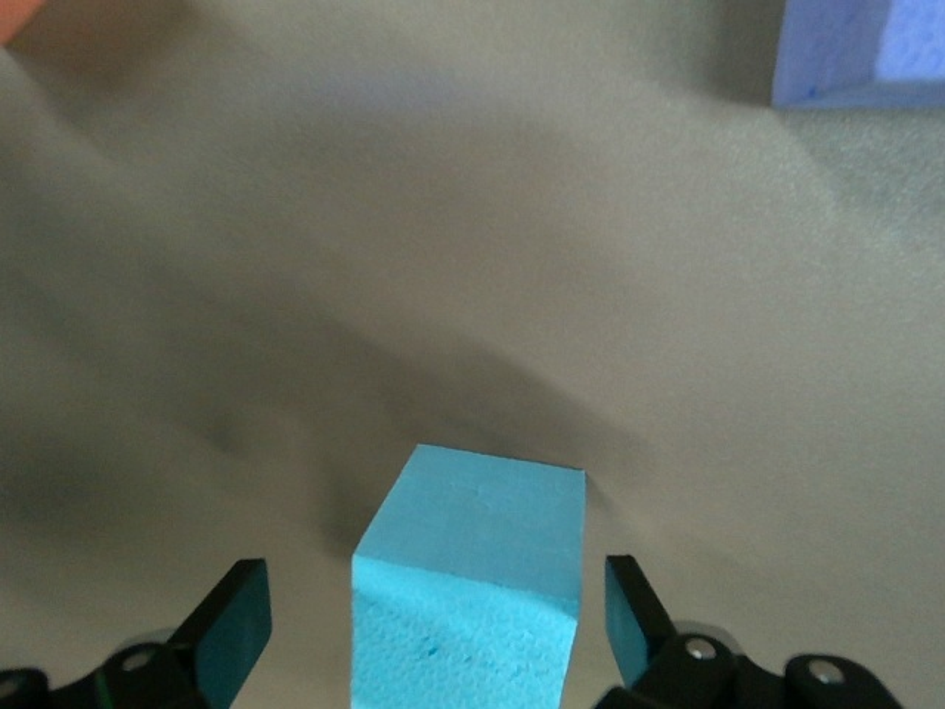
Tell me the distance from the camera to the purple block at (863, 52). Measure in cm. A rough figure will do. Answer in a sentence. The purple block at (863, 52) lies at roughly 9 cm from the camera.
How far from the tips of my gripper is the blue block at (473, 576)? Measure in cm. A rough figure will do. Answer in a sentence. The blue block at (473, 576) is located 3 cm from the end effector's fingertips.
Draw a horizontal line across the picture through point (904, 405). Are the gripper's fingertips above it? No.
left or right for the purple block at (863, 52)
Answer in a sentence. The side of the gripper that the purple block at (863, 52) is on is the right.
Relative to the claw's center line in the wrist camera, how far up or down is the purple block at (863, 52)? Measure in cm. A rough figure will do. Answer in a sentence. To line the gripper up with the purple block at (863, 52) in its own frame, it must move 12 cm up.
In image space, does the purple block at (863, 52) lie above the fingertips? Yes.
